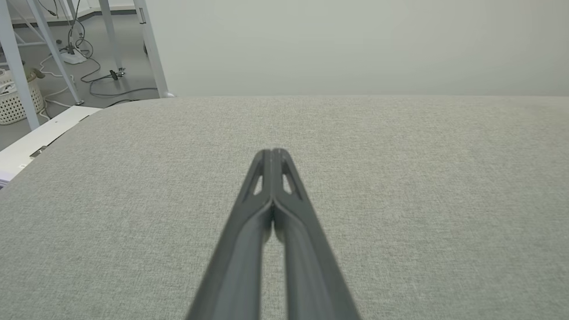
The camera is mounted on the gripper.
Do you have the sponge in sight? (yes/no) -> No.
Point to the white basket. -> (3,101)
